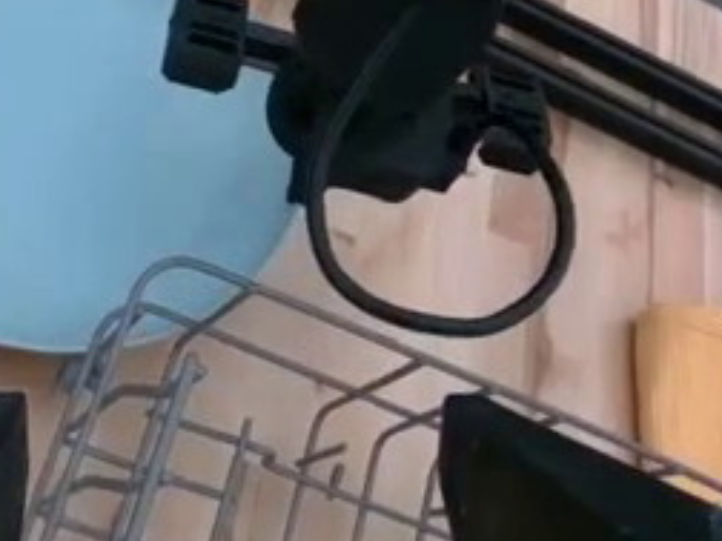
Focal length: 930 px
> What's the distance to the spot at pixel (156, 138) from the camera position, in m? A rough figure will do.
It's 0.52 m away.
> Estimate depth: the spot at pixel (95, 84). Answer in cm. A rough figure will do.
The depth is 52 cm.
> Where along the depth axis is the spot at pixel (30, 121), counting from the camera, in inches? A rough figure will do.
About 19 in from the camera.
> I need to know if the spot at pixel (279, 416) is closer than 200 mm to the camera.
No
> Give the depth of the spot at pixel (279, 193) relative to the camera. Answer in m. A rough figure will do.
Its depth is about 0.53 m.
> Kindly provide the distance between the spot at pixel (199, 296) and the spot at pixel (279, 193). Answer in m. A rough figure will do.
0.08 m or so.
